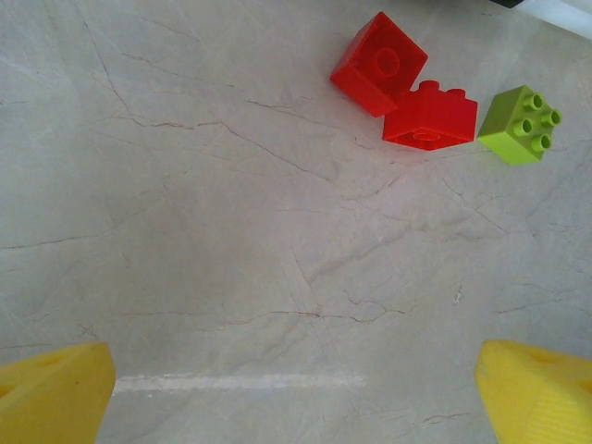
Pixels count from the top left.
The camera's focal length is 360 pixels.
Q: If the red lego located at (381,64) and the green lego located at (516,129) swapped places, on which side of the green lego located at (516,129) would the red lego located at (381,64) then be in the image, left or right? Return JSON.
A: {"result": "right"}
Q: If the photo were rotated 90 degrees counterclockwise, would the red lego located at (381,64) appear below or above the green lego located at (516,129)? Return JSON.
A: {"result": "below"}
